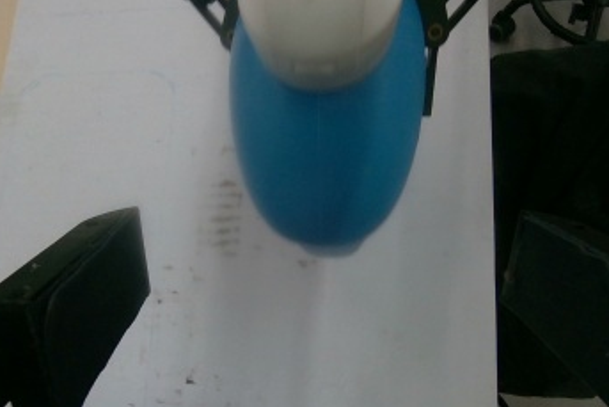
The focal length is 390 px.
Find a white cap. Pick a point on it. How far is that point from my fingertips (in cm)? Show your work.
Where the fingertips would meet: pixel (319, 235), depth ≈ 11.4 cm
White cap: pixel (320, 36), depth ≈ 7.4 cm
Forward = object depth - fingertip depth = 7.4 - 11.4 = -4.0 cm
Right of the fingertips ≈ -0.3 cm
Down from the fingertips ≈ -4.1 cm
Distance = √(forward² + right² + down²) = √((-4.0)² + (-0.3)² + (-4.1)²) = 5.7 cm
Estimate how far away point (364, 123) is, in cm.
9.9
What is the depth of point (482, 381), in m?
0.311
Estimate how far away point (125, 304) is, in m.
0.083
